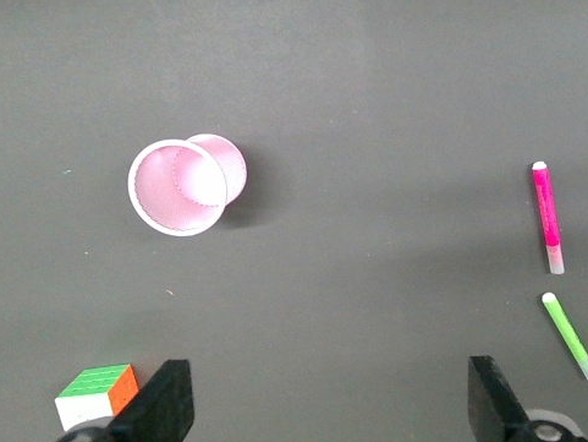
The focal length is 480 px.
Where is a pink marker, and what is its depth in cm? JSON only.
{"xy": [542, 176], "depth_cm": 51.4}
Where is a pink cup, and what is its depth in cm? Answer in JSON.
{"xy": [182, 183], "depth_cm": 51.8}
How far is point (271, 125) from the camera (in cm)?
51.1
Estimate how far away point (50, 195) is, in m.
0.531
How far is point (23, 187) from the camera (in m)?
0.529
